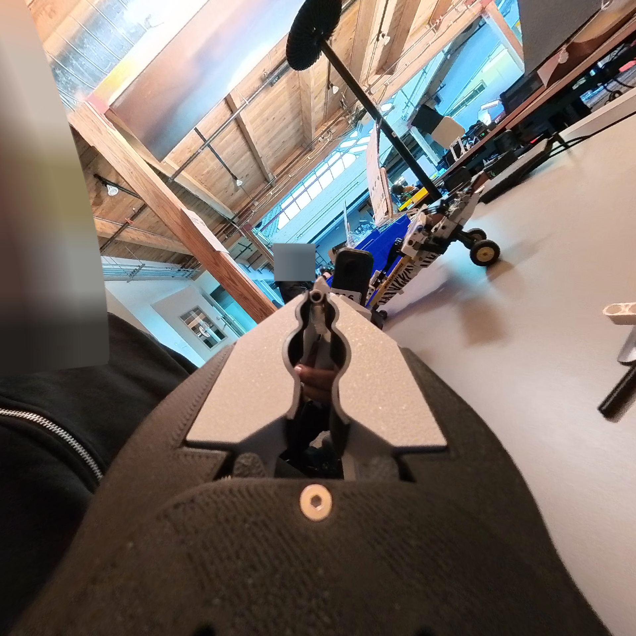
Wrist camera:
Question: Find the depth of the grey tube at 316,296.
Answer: 138 millimeters

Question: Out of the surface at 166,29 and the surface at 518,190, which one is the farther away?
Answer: The surface at 166,29

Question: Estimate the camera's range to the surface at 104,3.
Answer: 1467 millimeters

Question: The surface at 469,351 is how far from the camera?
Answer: 216 millimeters

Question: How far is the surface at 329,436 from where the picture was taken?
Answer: 300 millimeters

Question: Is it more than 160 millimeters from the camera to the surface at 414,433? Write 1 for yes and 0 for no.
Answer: 0

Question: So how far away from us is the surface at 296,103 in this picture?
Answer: 4770 millimeters

